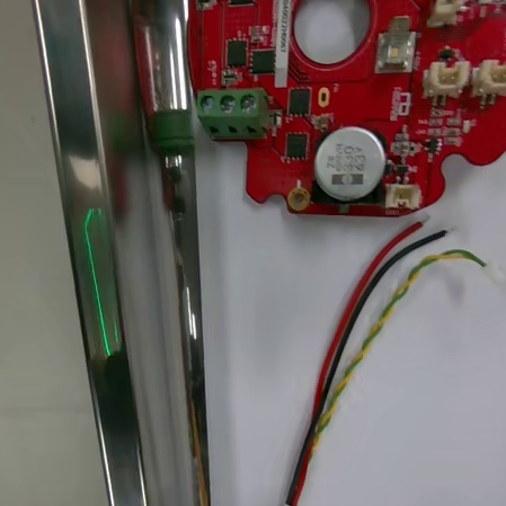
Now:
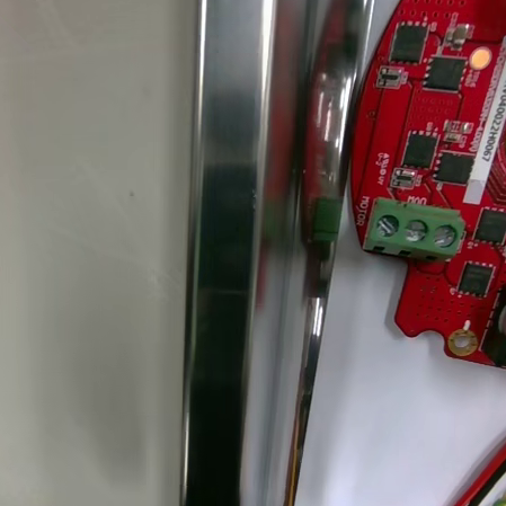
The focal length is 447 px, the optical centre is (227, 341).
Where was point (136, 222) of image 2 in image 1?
[42, 145]
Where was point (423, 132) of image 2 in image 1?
[236, 38]
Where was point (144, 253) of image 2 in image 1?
[52, 168]
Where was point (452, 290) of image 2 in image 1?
[282, 158]
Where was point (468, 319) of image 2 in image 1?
[298, 179]
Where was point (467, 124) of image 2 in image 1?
[264, 27]
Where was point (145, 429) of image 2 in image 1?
[77, 318]
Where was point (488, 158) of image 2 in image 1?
[284, 49]
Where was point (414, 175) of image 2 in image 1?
[236, 73]
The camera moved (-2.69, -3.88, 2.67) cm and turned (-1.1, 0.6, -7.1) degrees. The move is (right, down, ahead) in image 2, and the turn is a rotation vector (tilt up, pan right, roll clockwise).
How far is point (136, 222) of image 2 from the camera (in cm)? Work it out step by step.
Match in image 1: (42, 145)
Lens distortion: small
Without the rotation = (42, 145) rotated by (1.1, -0.6, 7.1) degrees = (61, 112)
Disparity in y = 112 - 222 = -110 px
Pixels from centre = 112 - 341 = -229 px
Depth = (focal length * move down - pixels from centre * move ahead) / disparity = (447 * (-3.88) - (-229) * 2.67) / (-110) = (-1734.36 - (-611.43)) / (-110) = -1122.93 / (-110) = 10.2 cm
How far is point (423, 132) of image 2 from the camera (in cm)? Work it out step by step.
Match in image 1: (236, 38)
Lens distortion: small
Without the rotation = (236, 38) rotated by (1.1, -0.6, 7.1) degrees = (270, 29)
Disparity in x = 270 - 423 = -153 px
Pixels from centre = 270 - 227 = 43 px
Depth = (focal length * move right - pixels from centre * move ahead) / disparity = (447 * (-2.69) - 43 * 2.67) / (-153) = (-1202.43 - 114.81) / (-153) = -1317.24 / (-153) = 8.6 cm
